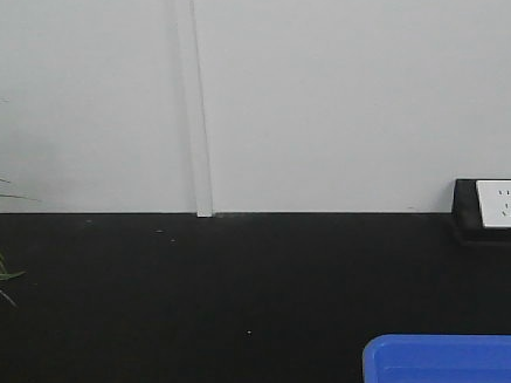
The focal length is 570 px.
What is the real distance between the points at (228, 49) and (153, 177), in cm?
26.7
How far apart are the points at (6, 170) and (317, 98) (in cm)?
55.1
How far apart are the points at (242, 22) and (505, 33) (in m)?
0.41
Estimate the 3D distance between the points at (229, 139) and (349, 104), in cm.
20.8
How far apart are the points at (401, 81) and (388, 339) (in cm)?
41.0
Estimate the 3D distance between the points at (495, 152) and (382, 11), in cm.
30.8
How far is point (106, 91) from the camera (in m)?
0.93
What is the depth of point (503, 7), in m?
0.88
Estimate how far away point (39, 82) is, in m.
0.93
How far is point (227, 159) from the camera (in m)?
0.98
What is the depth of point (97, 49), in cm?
90.7
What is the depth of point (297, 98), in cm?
93.3
